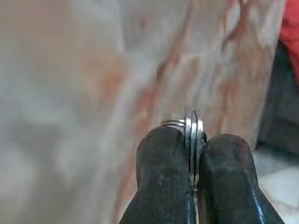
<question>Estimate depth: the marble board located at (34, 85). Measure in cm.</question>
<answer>10.9 centimetres</answer>
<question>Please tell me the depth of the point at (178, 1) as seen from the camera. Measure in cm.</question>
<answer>16.7 centimetres</answer>
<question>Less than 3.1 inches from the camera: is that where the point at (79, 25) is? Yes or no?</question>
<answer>no</answer>
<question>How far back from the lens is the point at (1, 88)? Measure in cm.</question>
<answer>9.9 centimetres</answer>
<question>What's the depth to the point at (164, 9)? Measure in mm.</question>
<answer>159 millimetres</answer>
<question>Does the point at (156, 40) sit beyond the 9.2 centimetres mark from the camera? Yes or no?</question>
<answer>yes</answer>
